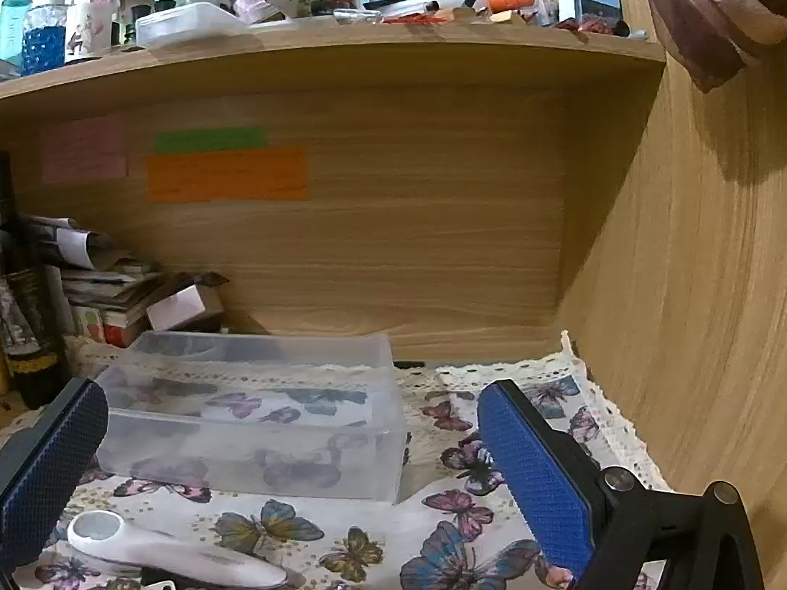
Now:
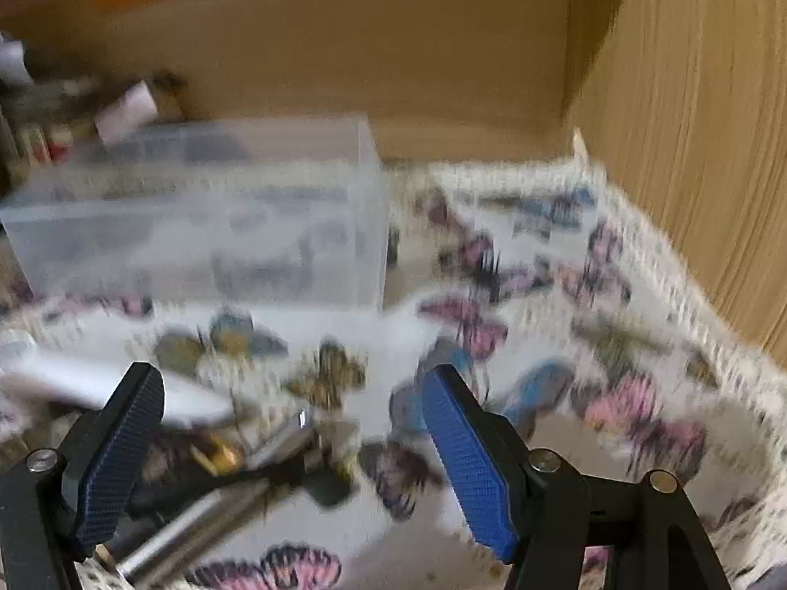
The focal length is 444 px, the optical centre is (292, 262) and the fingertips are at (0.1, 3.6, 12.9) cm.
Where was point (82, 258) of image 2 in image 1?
[141, 439]
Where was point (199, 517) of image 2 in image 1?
out of view
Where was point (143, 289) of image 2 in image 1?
[201, 477]
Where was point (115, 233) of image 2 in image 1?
[170, 424]
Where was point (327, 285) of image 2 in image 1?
[352, 482]
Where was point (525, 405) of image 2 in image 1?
[498, 575]
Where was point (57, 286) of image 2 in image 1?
[123, 465]
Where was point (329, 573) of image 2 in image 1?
out of view
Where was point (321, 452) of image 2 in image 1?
out of view
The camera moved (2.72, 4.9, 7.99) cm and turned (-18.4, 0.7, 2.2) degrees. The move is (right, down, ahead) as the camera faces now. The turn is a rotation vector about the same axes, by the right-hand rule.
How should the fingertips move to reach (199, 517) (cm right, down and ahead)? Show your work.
In image 1: out of view, so can't triangulate
Depth by eye ~ 15.4 cm
Right of the camera ~ -3.7 cm
Down from the camera ~ 10.2 cm
Offset = (right, down, depth) - fingertips = (-3.7, 10.2, 15.4) - (0.1, 3.6, 12.9) = (-3.8, 6.6, 2.5) cm
Between the fingers? no
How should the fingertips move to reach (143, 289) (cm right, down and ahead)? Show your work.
In image 1: (201, 477)
Lens distortion: large, but it has little effect on this depth
Without the rotation = (201, 477) rotated by (18.4, -0.7, -2.2) degrees = (209, 323)
Disparity in x = 209 - 143 = 66 px
Pixels from centre = 209 - 292 = -83 px
Depth = (focal length * move right - pixels from centre * move ahead) / disparity = (444 * 2.72 - (-83) * 7.99) / 66 = (1207.68 - (-663.17)) / 66 = 1870.85 / 66 = 28.3 cm
Right of the camera ~ -9.9 cm
Down from the camera ~ 1.8 cm
Offset = (right, down, depth) - fingertips = (-9.9, 1.8, 28.3) - (0.1, 3.6, 12.9) = (-10.0, -1.8, 15.4) cm
Between the fingers? no
